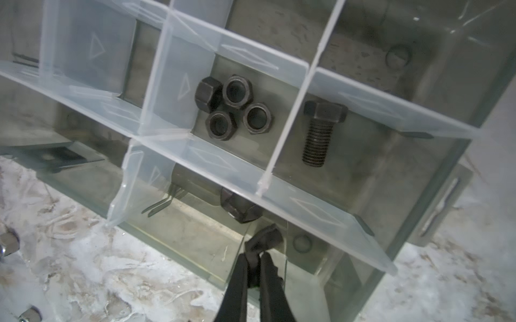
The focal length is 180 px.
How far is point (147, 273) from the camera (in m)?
0.189
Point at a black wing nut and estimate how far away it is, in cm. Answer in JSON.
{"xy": [263, 237], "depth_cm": 9.7}
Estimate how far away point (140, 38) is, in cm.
15.2
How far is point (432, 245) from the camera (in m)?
0.131
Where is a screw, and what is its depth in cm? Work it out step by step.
Pixel: (321, 133)
Endpoints: (318, 167), (326, 102)
Size in the image = sqrt((326 - 318)^2 + (167 - 102)^2) = 65 px
True size ≈ 4.1 cm
Distance = focal length * true size / size in the image = 180 * 4.1 / 65 = 11.4 cm
